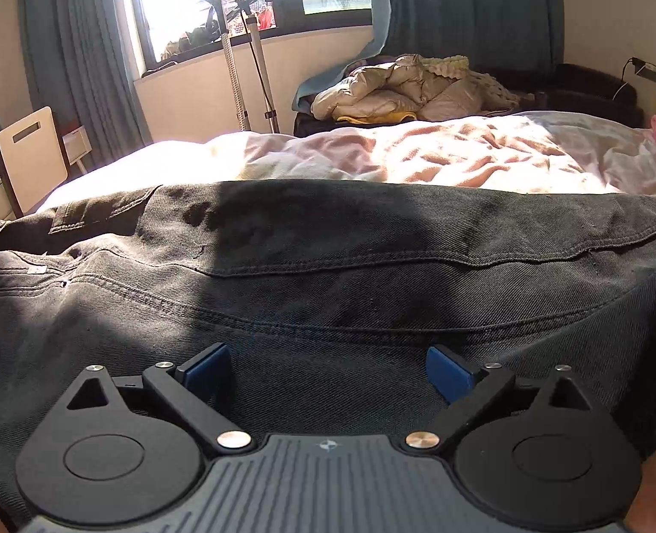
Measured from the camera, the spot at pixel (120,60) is 110cm away.
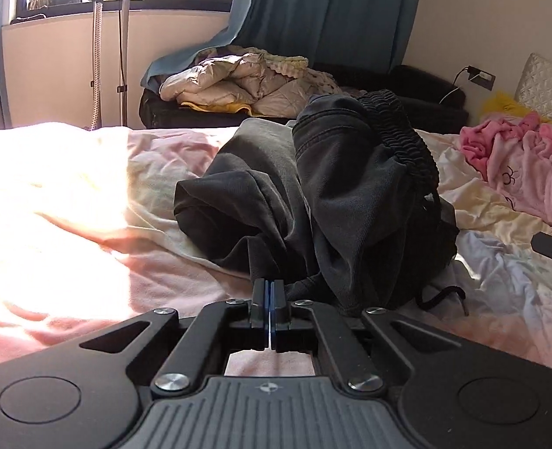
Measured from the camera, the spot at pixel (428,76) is 164cm away.
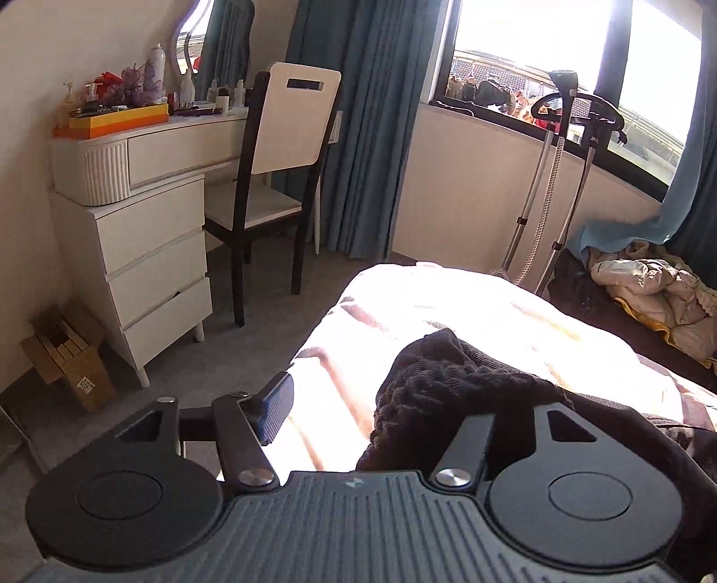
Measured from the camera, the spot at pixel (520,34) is 111cm away.
